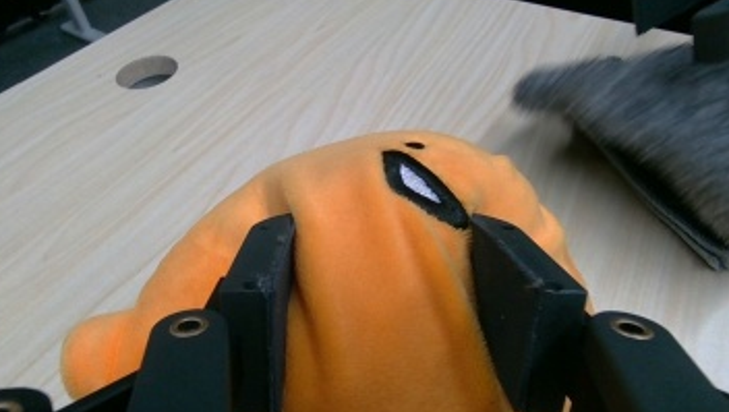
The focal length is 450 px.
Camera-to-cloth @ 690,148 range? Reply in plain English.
It's about 21.9 cm away.
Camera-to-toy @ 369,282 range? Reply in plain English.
It's about 8.6 cm away.
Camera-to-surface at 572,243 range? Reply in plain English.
It's about 23.7 cm away.
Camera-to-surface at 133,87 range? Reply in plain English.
It's about 34.8 cm away.
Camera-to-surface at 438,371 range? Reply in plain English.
It's about 8.7 cm away.
